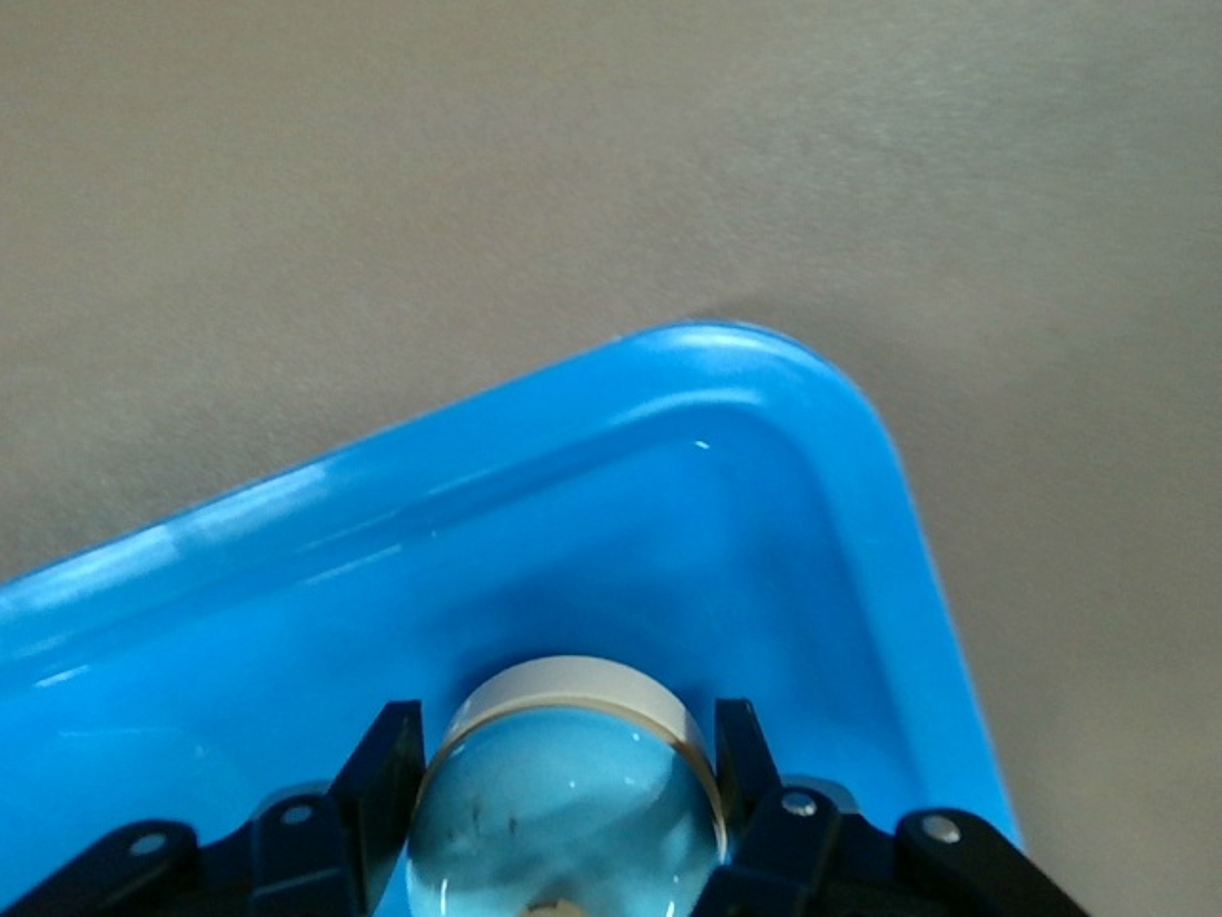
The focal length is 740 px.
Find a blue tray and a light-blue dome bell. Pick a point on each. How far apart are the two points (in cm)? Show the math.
Blue tray: pixel (764, 363), depth ≈ 12.5 cm
Light-blue dome bell: pixel (566, 793), depth ≈ 12.2 cm
Difference across the image ≈ 7.9 cm
Depth difference = 12.5 - 12.2 = 0.3 cm
Distance = √(difference across the image² + depth difference²) = √(7.9² + 0.3²) = 7.9 cm
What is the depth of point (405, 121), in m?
0.148
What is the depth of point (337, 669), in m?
0.166
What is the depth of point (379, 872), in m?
0.124
